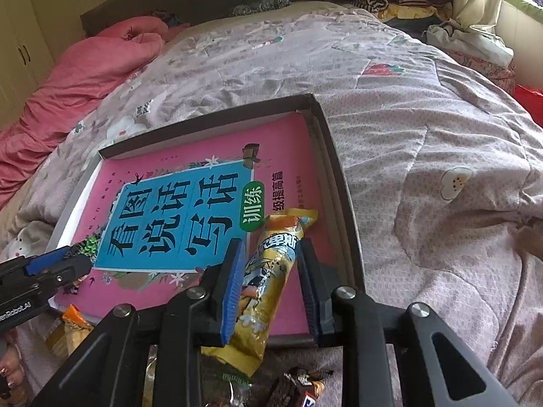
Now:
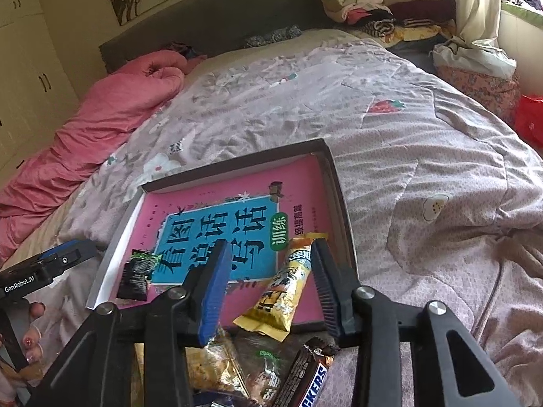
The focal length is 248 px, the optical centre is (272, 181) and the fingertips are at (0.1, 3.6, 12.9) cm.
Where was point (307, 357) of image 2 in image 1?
[288, 389]
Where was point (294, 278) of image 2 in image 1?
[270, 276]
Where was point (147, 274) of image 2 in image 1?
[95, 257]
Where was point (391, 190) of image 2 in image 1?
[399, 159]
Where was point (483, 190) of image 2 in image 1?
[508, 167]
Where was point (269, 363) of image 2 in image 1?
[235, 390]
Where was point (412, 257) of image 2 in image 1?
[423, 246]
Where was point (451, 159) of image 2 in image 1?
[465, 130]
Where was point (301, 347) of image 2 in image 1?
[280, 376]
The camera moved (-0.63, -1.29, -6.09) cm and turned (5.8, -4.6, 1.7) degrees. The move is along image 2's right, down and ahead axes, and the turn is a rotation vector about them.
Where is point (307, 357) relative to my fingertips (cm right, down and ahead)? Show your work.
Match in image 1: (288, 389)
Lens distortion: too large to triangulate
Depth by eye ≈ 13.8 cm
Right of the camera ≈ 2.3 cm
Down from the camera ≈ 12.1 cm
Offset = (right, down, depth) − fingertips = (2.3, 12.1, 13.8) − (0.1, 3.6, 12.9) = (2.2, 8.5, 0.9) cm
Is that point where the fingertips would close? no
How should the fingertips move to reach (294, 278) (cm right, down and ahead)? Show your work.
Match in image 1: (270, 276)
Lens distortion: too large to triangulate
Depth by eye ≈ 17.5 cm
Right of the camera ≈ 1.6 cm
Down from the camera ≈ 7.2 cm
Offset = (right, down, depth) − fingertips = (1.6, 7.2, 17.5) − (0.1, 3.6, 12.9) = (1.5, 3.6, 4.6) cm
Is that point where the fingertips would close? no
